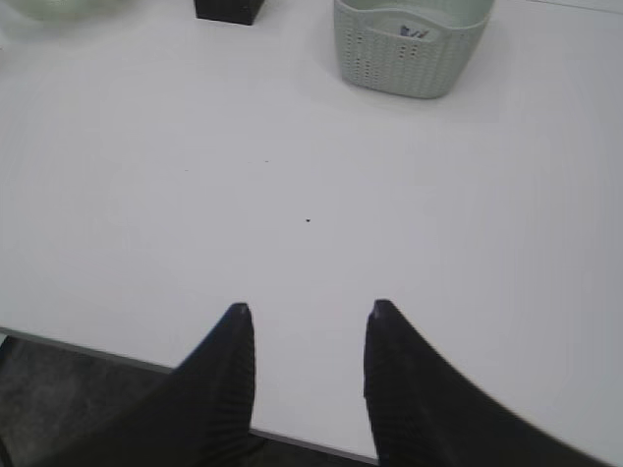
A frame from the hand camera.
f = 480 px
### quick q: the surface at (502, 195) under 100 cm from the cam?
Yes.

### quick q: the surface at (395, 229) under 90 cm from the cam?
Yes.

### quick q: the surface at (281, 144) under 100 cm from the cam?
Yes.

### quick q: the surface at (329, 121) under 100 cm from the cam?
Yes.

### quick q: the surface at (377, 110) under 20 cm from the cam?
No.

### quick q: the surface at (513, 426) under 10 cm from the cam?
Yes.

